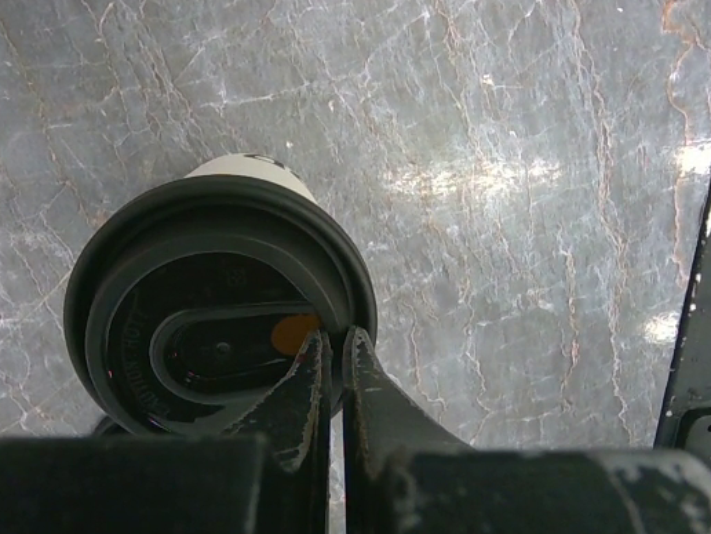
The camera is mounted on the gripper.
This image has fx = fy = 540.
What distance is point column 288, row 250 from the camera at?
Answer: 14.0 centimeters.
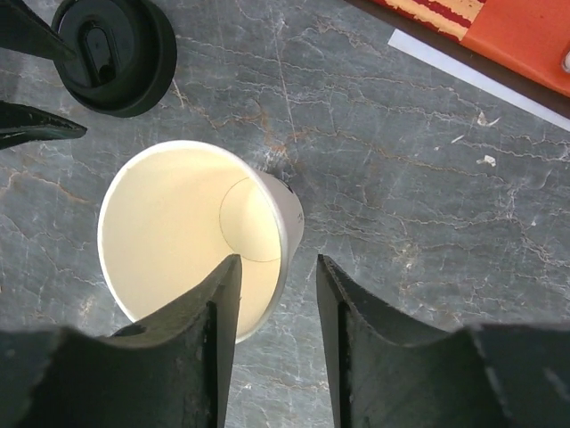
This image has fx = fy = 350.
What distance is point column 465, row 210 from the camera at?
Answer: 22.0 centimeters.
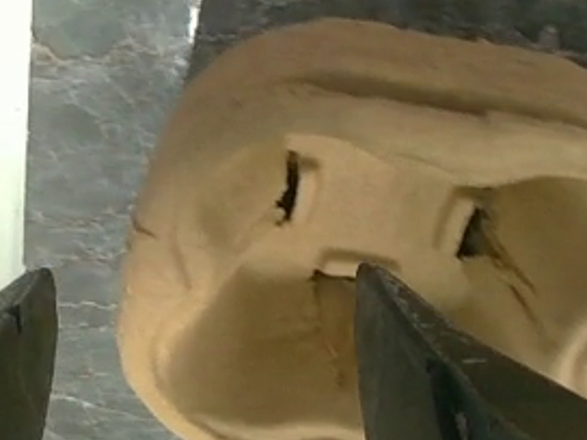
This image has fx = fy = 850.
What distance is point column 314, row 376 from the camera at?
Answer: 19.9 centimeters.
